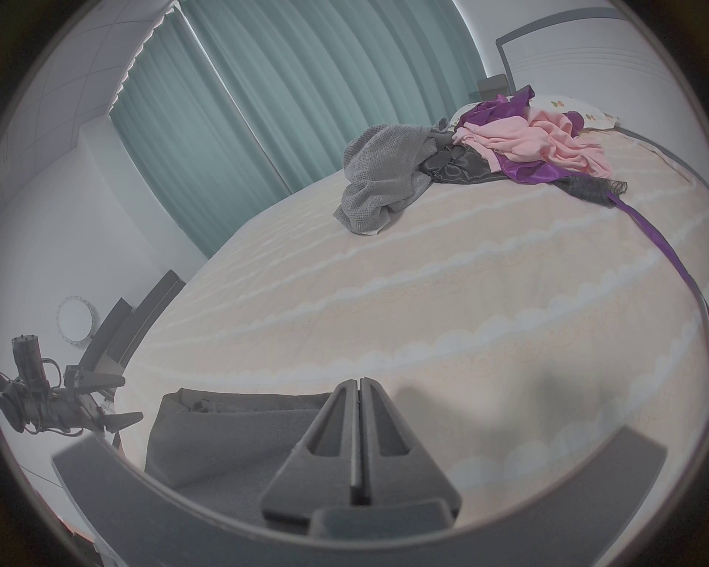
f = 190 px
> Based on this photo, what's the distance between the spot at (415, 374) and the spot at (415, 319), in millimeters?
42 mm
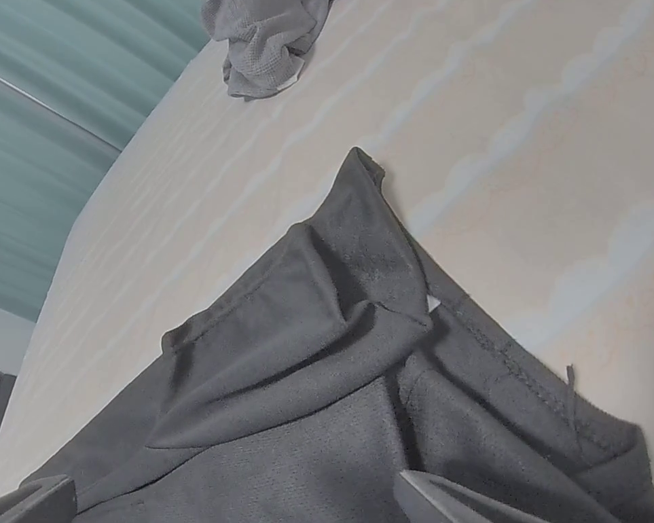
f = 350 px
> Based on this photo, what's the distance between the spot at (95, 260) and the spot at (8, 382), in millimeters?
2086 mm
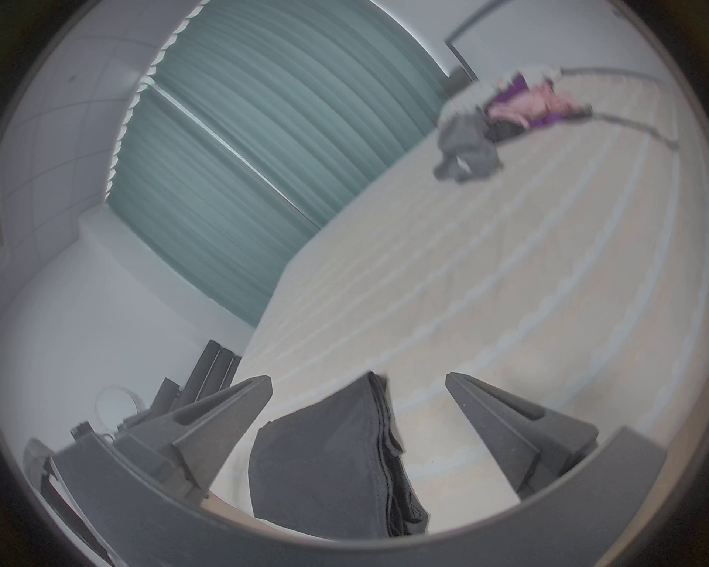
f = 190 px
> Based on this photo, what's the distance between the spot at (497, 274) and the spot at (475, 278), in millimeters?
31 mm
